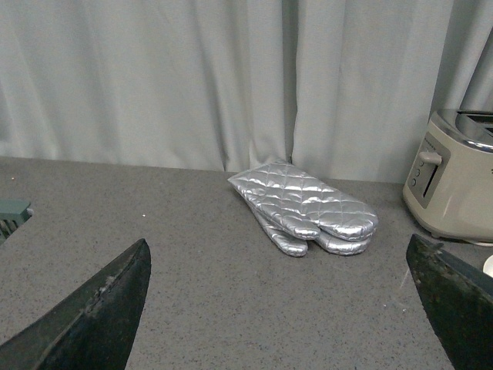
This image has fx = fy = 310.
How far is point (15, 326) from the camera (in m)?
0.375
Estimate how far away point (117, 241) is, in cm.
50.8
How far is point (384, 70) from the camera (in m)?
0.557
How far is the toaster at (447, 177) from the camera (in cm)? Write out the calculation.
True size ≈ 22.0 cm
Edges: (447, 109), (447, 237)
Size in pixels = 237 - 109 = 128 px
Distance = focal length × true size / size in pixels = 310 × 22.0 / 128 = 53.3 cm
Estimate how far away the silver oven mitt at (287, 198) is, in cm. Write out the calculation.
True size ≈ 26.6 cm
Edges: (239, 173), (364, 239)
Size in pixels = √((364 - 239)² + (239 - 173)²) = 141 px
Distance = focal length × true size / size in pixels = 310 × 26.6 / 141 = 58.5 cm
